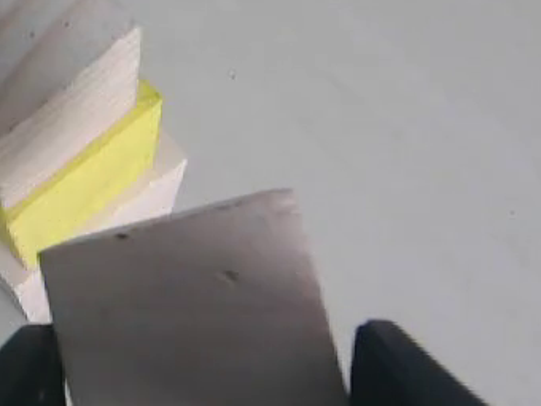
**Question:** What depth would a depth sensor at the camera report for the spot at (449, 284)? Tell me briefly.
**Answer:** The spot at (449, 284) lies at roughly 384 millimeters from the camera.

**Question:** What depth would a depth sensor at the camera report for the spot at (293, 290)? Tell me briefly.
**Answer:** The spot at (293, 290) lies at roughly 121 millimeters from the camera.

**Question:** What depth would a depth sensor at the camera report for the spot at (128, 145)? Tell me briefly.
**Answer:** The spot at (128, 145) lies at roughly 241 millimeters from the camera.

